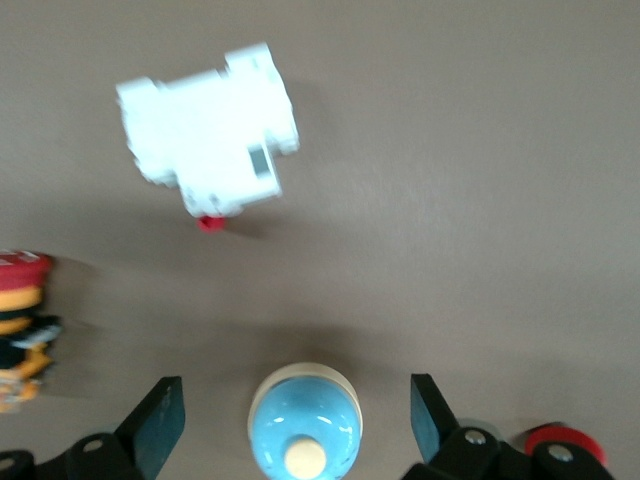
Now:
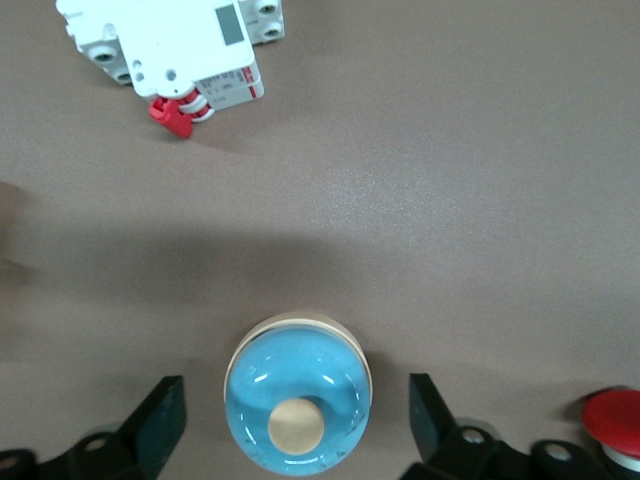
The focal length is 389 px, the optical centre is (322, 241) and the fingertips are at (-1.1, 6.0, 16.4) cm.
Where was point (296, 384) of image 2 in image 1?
[304, 425]
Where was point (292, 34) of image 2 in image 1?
[305, 143]
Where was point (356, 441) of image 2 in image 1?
[348, 468]
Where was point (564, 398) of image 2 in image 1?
[512, 432]
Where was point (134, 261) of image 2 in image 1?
[178, 323]
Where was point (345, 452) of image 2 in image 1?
[340, 475]
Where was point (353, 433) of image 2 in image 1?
[347, 462]
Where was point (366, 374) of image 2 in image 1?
[357, 411]
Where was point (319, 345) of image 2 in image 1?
[321, 394]
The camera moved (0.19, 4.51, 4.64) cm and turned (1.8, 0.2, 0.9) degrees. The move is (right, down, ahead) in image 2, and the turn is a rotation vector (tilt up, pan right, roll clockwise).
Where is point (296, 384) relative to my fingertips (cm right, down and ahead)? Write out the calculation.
In image 1: (304, 425)
Lens distortion: small
Without the rotation = (304, 425) rotated by (-1.8, -0.2, -0.9) degrees = (305, 440)
Disparity in y = 440 - 384 = 56 px
Pixels from centre = 440 - 241 = 199 px
Depth = (focal length * move down - pixels from centre * move ahead) / disparity = (389 * 4.51 - 199 * 4.64) / 56 = (1754.39 - 923.36) / 56 = 831.03 / 56 = 14.8 cm
Right of the camera = (x - centre x) * depth / focal length = (296 - 322) * 14.8 / 389 = -1.0 cm
Down from the camera = (y - centre y) * depth / focal length = (384 - 241) * 14.8 / 389 = 5.4 cm
From the fingertips = (right, down, depth) - fingertips = (-1.0, 5.4, 14.8) - (-1.1, 6.0, 16.4) = (0.1, -0.6, -1.6) cm
Would the fingertips close on that exact spot? yes
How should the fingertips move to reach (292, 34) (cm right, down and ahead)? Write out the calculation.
In image 1: (305, 143)
Lens distortion: small
Without the rotation = (305, 143) rotated by (-1.8, -0.2, -0.9) degrees = (302, 156)
Disparity in y = 156 - 34 = 122 px
Pixels from centre = 156 - 241 = -85 px
Depth = (focal length * move down - pixels from centre * move ahead) / disparity = (389 * 4.51 - (-85) * 4.64) / 122 = (1754.39 - (-394.4)) / 122 = 2148.79 / 122 = 17.6 cm
Right of the camera = (x - centre x) * depth / focal length = (292 - 322) * 17.6 / 389 = -1.4 cm
Down from the camera = (y - centre y) * depth / focal length = (34 - 241) * 17.6 / 389 = -9.4 cm
From the fingertips = (right, down, depth) - fingertips = (-1.4, -9.4, 17.6) - (-1.1, 6.0, 16.4) = (-0.3, -15.4, 1.2) cm
Would the fingertips close on that exact spot? no
